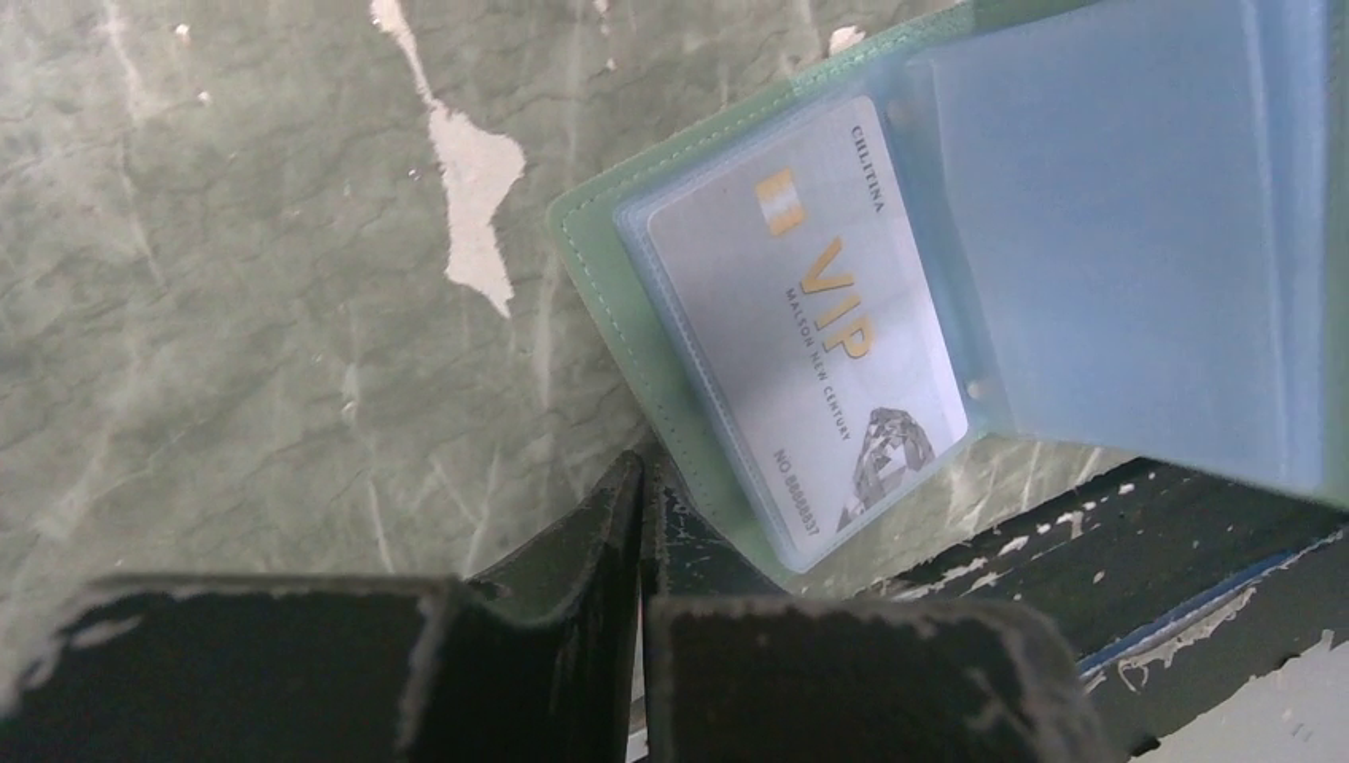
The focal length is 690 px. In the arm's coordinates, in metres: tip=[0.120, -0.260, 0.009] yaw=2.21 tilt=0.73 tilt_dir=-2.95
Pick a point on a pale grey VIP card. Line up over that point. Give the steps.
Pale grey VIP card: pixel (775, 247)
Where the gripper would land: (640, 461)
Offset right in the picture ≈ 0.025 m
Offset up in the picture ≈ 0.047 m
Picture right, in the arm's axes = (cos(yaw), sin(yaw)) = (cos(2.21), sin(2.21)) = (-0.597, 0.803)
Picture up, in the arm's axes = (-sin(yaw), cos(yaw)) = (-0.803, -0.597)
Move = offset right · picture right + offset up · picture up = 0.025 · (-0.597, 0.803) + 0.047 · (-0.803, -0.597) = (-0.053, -0.008) m
Target = tip + move = (0.120, -0.260) + (-0.053, -0.008) = (0.067, -0.268) m
Length of the move = √((-0.053)² + (-0.008)²) = 0.054 m
Lined up before the move (within 0.02 m)? 0.054 ≥ 0.02, so no
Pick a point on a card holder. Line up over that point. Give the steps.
Card holder: pixel (999, 237)
Where the gripper would land: (640, 461)
Offset right in the picture ≈ 0.071 m
Offset up in the picture ≈ 0.050 m
Picture right, in the arm's axes = (cos(yaw), sin(yaw)) = (cos(2.21), sin(2.21)) = (-0.597, 0.803)
Picture up, in the arm's axes = (-sin(yaw), cos(yaw)) = (-0.803, -0.597)
Move = offset right · picture right + offset up · picture up = 0.071 · (-0.597, 0.803) + 0.050 · (-0.803, -0.597) = (-0.083, 0.027) m
Target = tip + move = (0.120, -0.260) + (-0.083, 0.027) = (0.037, -0.233) m
Length of the move = √((-0.083)² + 0.027²) = 0.087 m
Lined up before the move (within 0.02 m)? 0.087 ≥ 0.02, so no
